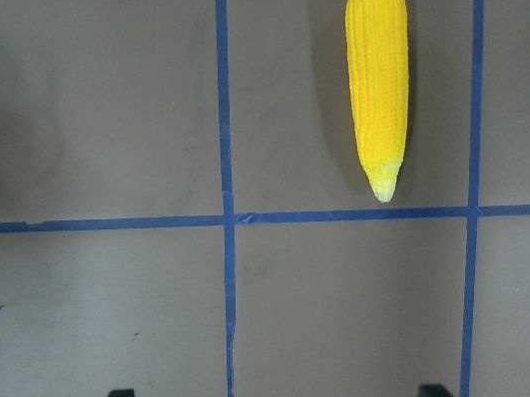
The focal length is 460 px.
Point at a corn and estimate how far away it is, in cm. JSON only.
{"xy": [375, 12], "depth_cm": 37.8}
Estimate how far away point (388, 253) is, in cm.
45.2
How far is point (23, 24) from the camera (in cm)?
41.0
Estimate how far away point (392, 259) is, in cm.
45.3
